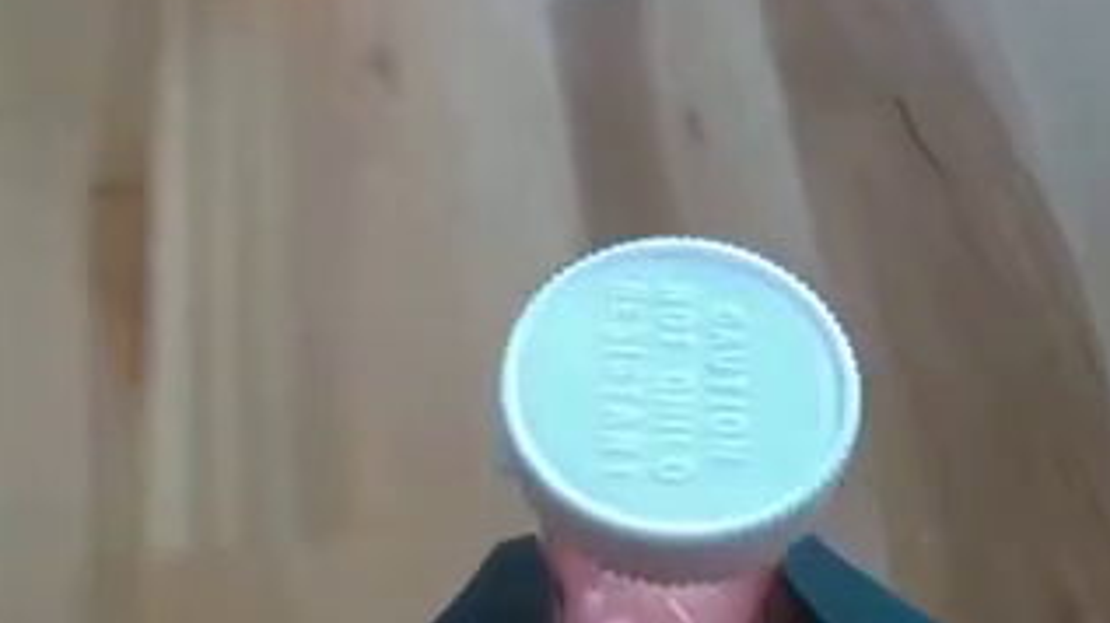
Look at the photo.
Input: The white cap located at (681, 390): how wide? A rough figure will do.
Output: 1 in
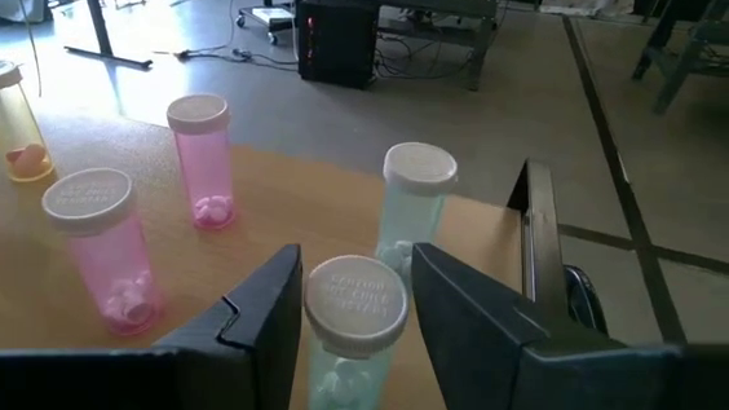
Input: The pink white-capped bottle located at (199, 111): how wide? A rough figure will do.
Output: 1 in
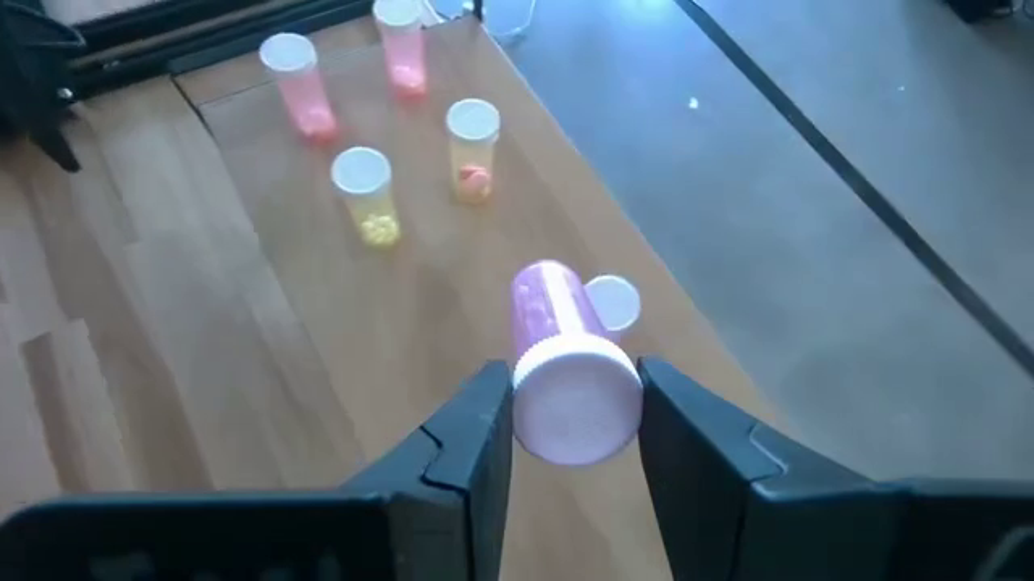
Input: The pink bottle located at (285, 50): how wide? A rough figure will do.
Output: 1 in
